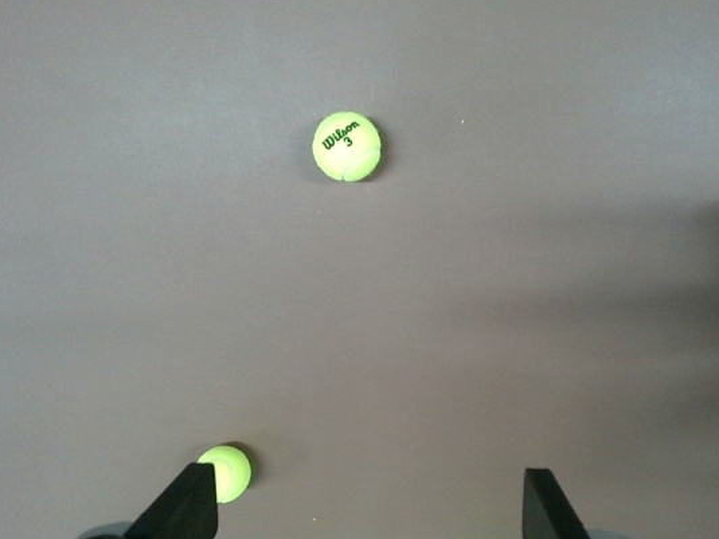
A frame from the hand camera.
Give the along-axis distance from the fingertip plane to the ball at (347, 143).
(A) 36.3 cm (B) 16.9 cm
A
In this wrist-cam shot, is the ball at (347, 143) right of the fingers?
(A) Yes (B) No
B
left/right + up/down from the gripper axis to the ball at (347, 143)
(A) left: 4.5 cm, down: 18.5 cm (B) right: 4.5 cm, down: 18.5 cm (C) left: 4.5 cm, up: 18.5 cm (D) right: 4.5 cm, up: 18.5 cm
C
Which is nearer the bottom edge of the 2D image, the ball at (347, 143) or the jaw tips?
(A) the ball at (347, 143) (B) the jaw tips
B
